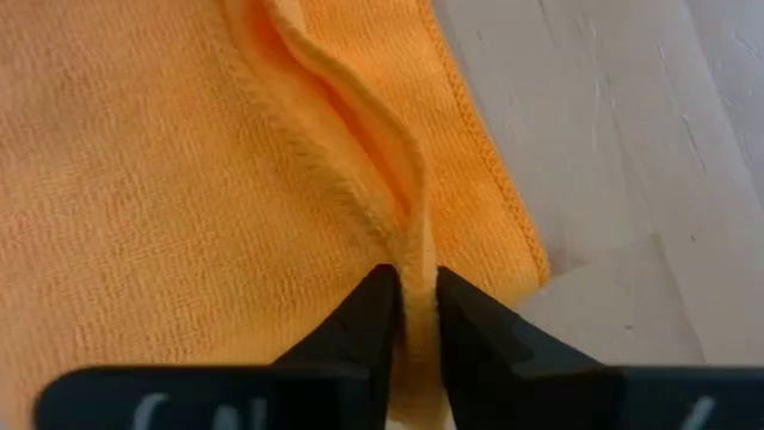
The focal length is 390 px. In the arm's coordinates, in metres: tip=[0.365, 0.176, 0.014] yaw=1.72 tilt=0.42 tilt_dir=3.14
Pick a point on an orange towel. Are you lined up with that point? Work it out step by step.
Orange towel: at (247, 154)
Spot straight below the gripper: (419, 282)
Gap right in the image ≈ -0.051 m
Gap up in the image ≈ 0.038 m
Image right, in the arm's axes = (cos(yaw), sin(yaw)) = (cos(1.72), sin(1.72)) = (-0.149, 0.989)
Image up, in the arm's axes = (-sin(yaw), cos(yaw)) = (-0.989, -0.149)
Move = gap right · image right + gap up · image up = -0.051 · (-0.149, 0.989) + 0.038 · (-0.989, -0.149) = (-0.030, -0.056) m
New position = tip + move = (0.365, 0.176) + (-0.030, -0.056) = (0.335, 0.120) m
Distance to move = √((-0.030)² + (-0.056)²) = 0.064 m
Lined up (within 0.02 m)? 0.064 ≥ 0.02, so no
